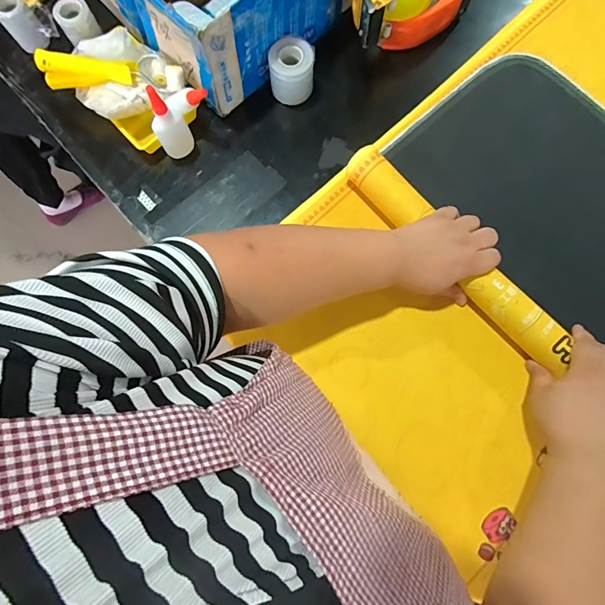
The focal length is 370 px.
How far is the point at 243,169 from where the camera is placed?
58.2cm

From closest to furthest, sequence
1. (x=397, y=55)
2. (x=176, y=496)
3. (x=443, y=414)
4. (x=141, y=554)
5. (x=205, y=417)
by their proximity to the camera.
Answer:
(x=141, y=554) < (x=176, y=496) < (x=205, y=417) < (x=443, y=414) < (x=397, y=55)

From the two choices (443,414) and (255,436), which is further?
(443,414)

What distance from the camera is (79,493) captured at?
0.141 m

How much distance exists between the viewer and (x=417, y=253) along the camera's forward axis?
0.400m

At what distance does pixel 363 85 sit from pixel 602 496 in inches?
25.40

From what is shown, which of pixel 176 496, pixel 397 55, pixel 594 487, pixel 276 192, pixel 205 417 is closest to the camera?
pixel 176 496

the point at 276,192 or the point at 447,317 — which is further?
the point at 276,192

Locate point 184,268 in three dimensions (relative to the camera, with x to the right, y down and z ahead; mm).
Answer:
(-94, -27, 297)

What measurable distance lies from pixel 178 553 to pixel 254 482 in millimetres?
51

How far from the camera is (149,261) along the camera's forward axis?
0.915ft

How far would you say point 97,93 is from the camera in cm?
53.7

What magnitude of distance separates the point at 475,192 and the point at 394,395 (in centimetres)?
36.0

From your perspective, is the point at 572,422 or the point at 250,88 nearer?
the point at 572,422

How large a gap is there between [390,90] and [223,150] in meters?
0.304

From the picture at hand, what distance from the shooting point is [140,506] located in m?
0.152

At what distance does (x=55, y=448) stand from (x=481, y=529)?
456mm

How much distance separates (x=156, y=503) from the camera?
0.157 meters

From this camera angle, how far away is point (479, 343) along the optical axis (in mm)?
468

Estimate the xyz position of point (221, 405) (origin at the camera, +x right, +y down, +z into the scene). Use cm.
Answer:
(-4.7, 6.0, 21.4)

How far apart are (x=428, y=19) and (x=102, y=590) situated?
0.752m

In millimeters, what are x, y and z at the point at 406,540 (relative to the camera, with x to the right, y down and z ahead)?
(71, 161, 251)

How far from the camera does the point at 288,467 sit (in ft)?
0.713
